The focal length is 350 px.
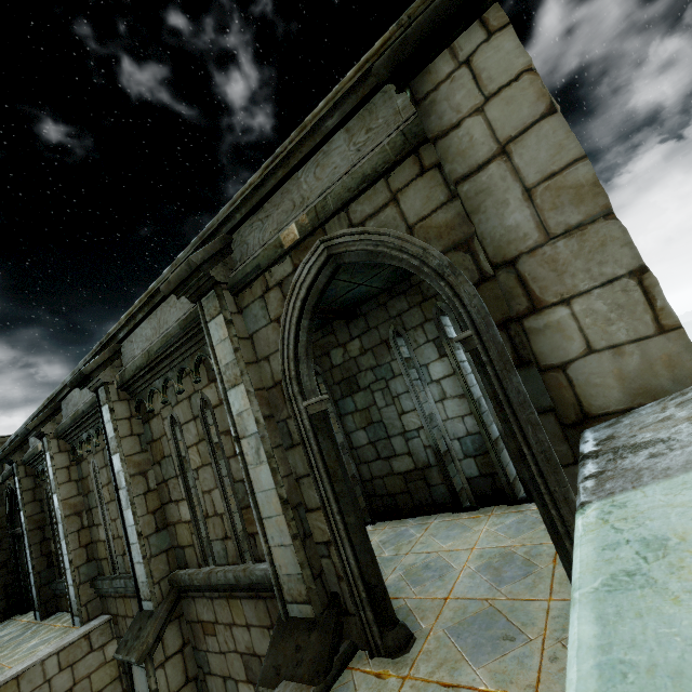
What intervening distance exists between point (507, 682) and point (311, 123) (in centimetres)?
516

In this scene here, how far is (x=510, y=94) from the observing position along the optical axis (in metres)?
2.21

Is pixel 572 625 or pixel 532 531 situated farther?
pixel 532 531

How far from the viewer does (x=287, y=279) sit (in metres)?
3.89

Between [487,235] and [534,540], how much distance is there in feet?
13.3

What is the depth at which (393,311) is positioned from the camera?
6.79 meters

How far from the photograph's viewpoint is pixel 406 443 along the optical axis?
6738 millimetres

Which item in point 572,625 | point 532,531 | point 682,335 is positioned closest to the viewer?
point 572,625

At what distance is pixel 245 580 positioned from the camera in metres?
4.59

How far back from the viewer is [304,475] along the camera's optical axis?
386 cm

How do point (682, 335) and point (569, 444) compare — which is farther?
point (569, 444)

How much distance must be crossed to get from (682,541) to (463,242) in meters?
2.39

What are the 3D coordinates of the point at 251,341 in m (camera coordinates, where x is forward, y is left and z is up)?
(4.29, 1.17, 0.06)

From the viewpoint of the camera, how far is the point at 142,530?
578 centimetres

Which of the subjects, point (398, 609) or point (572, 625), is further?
point (398, 609)

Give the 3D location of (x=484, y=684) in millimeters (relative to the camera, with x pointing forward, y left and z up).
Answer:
(2621, -1053, -2568)

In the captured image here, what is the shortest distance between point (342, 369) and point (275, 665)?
4.90 m

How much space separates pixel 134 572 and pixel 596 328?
7.53 m

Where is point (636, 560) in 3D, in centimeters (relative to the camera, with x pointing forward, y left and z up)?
(79, -67, -49)

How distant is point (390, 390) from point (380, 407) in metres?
0.43

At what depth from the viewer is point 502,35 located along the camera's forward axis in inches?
87.9

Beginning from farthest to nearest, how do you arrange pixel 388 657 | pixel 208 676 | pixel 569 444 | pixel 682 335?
pixel 208 676, pixel 388 657, pixel 569 444, pixel 682 335

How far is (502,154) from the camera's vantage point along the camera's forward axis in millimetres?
2268
